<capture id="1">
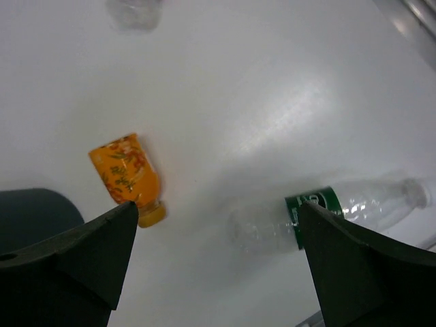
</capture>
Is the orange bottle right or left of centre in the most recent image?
Left
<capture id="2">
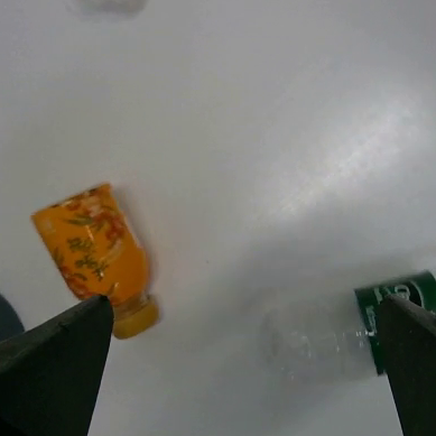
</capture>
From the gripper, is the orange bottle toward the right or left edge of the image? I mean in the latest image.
Left
